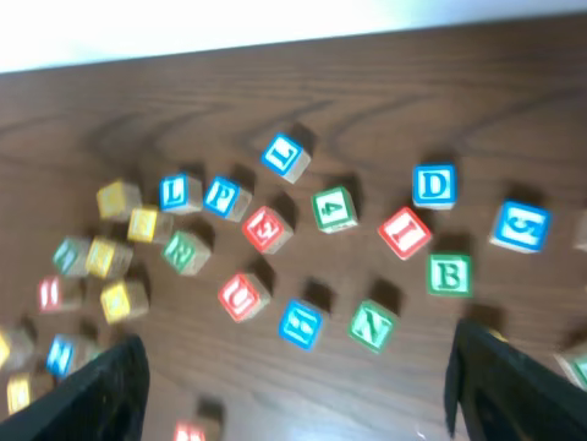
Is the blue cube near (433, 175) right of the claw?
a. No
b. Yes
b. Yes
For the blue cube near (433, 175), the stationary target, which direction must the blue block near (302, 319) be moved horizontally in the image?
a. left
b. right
b. right
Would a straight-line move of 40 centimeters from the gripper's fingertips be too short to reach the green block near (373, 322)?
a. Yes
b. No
b. No
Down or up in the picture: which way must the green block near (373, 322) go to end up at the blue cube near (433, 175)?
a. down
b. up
b. up
